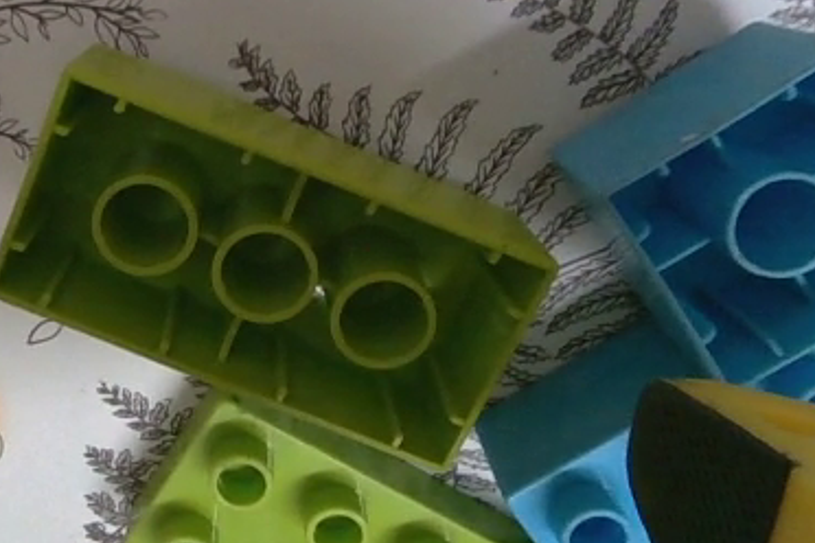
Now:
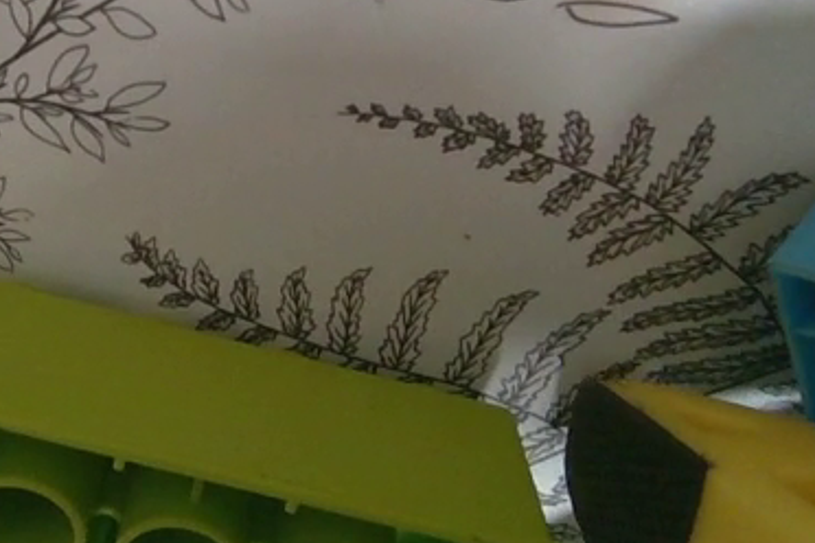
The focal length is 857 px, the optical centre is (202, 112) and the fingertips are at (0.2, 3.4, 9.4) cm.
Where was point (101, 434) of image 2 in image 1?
[232, 138]
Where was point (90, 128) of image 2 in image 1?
out of view
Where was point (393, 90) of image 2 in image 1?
out of view
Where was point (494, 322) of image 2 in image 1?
[506, 150]
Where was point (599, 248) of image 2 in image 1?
[590, 93]
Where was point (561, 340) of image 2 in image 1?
[554, 171]
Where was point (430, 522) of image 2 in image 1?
[473, 233]
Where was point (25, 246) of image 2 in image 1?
[153, 43]
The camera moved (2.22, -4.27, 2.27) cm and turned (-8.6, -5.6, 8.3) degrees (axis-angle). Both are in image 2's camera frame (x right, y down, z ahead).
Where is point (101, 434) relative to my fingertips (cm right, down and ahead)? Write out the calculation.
In image 1: (232, 138)
Lens distortion: small
Corrected for the turn = (232, 138) rotated by (8.6, 5.6, -8.3) degrees = (311, -2)
Parallax in y = -2 - 434 = -436 px
Pixels from centre = -2 - 112 = -114 px
Depth = (focal length · move down - pixels from centre · move ahead) / parallax = (857 · (-4.27) - (-114) · 2.27) / (-436) = (-3659.39 - (-258.78)) / (-436) = -3400.61 / (-436) = 7.8 cm
Right of the camera = (x - centre x) · depth / focal length = (101 - 202) · 7.8 / 857 = -0.9 cm
Down from the camera = (y - centre y) · depth / focal length = (434 - 112) · 7.8 / 857 = 2.9 cm
Offset = (right, down, depth) - fingertips = (-0.9, 2.9, 7.8) - (0.2, 3.4, 9.4) = (-1.1, -0.5, -1.6) cm
Between the fingers? maybe
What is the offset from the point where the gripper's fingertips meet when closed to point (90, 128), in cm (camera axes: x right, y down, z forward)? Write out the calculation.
In image 1: out of view, so can't triangulate
Estimated depth ≈ 9.0 cm
Right of the camera = (x - centre x) · depth / focal length = (90 - 202) · 9.0 / 857 = -1.2 cm
Down from the camera = (y - centre y) · depth / focal length = (128 - 112) · 9.0 / 857 = 0.2 cm
Offset = (right, down, depth) - fingertips = (-1.2, 0.2, 9.0) - (0.2, 3.4, 9.4) = (-1.4, -3.2, -0.4) cm
Between the fingers? no
